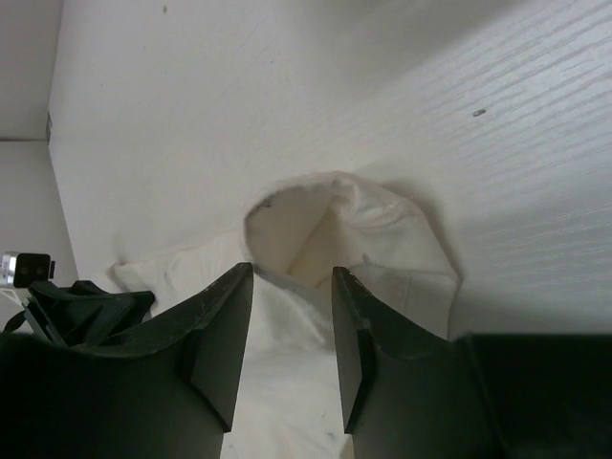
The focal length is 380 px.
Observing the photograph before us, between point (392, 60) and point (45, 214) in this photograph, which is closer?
point (392, 60)

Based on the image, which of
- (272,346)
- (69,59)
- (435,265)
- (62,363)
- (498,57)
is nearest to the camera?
(62,363)

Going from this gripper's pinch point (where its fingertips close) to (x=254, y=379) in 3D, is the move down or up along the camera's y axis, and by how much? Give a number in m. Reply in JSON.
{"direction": "down", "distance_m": 0.090}

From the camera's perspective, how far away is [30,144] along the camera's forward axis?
821 mm

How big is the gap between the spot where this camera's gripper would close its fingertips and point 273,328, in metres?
0.060

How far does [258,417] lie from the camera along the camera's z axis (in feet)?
0.930

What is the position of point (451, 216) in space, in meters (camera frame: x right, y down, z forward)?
(0.055, -0.007, 0.141)

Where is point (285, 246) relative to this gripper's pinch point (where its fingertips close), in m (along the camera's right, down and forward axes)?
(-0.003, -0.011, 0.023)

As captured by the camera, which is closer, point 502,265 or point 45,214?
point 502,265

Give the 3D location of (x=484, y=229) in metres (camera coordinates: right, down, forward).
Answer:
(0.063, -0.002, 0.133)

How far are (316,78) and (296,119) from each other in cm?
2.3

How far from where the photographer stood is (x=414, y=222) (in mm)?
143

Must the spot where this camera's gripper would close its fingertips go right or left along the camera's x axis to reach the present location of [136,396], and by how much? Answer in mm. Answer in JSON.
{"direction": "left", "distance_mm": 18}

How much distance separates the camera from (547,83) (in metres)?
0.111

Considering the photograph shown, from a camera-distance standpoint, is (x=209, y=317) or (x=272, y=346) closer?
(x=209, y=317)

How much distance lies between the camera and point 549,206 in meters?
0.116

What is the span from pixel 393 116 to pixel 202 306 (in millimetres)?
108

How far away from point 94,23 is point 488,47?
489 millimetres

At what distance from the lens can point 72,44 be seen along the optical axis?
53.5 cm

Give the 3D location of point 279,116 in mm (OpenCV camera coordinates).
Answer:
(-15, -67, 209)

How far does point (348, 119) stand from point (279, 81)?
5.6 cm

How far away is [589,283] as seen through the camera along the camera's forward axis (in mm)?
111

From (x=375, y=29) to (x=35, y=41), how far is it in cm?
65.1

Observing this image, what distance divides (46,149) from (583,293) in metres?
1.009

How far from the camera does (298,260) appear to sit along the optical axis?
182 millimetres

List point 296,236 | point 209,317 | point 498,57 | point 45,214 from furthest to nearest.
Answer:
point 45,214 > point 296,236 > point 498,57 > point 209,317

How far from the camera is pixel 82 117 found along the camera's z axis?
56.0 centimetres
